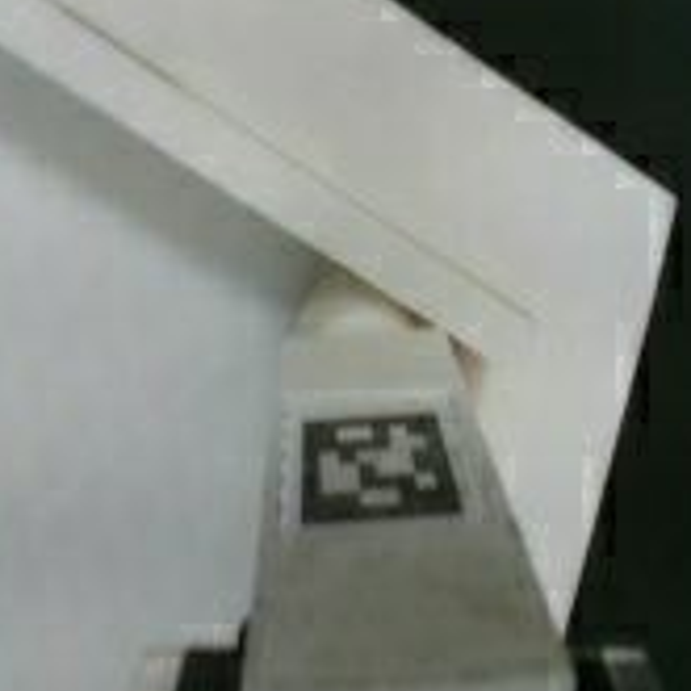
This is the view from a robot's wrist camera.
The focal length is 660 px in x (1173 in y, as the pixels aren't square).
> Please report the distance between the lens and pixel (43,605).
about 15.3 centimetres
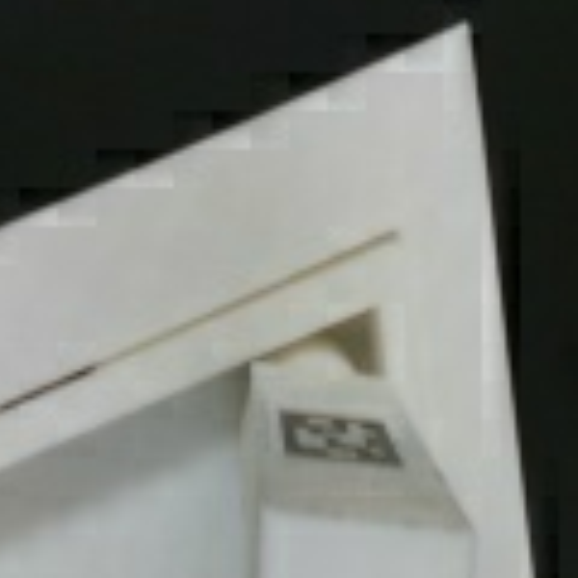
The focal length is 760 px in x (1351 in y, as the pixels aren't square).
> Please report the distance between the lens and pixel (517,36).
about 19.4 centimetres
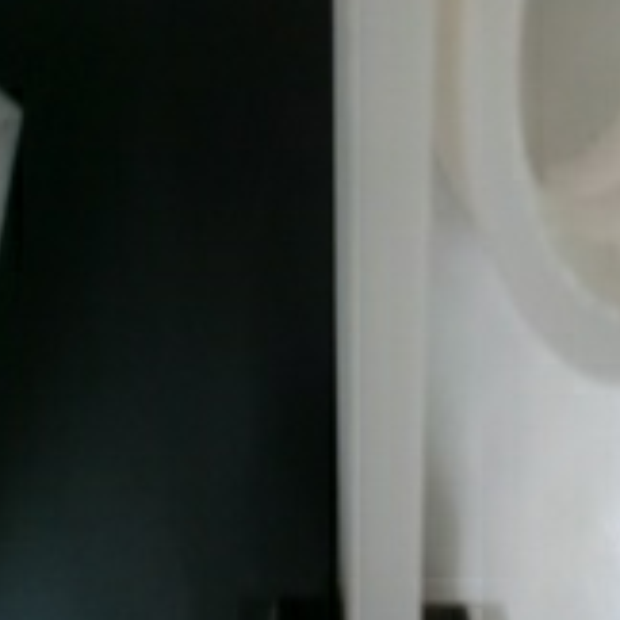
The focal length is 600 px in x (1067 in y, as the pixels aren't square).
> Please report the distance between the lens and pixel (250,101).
about 8.0 centimetres
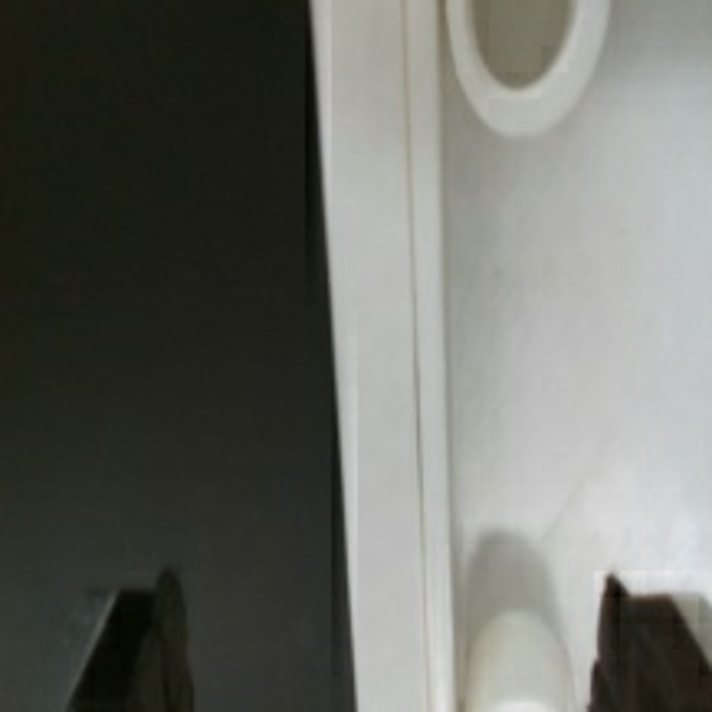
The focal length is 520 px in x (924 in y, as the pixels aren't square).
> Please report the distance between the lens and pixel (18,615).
about 20.7 centimetres
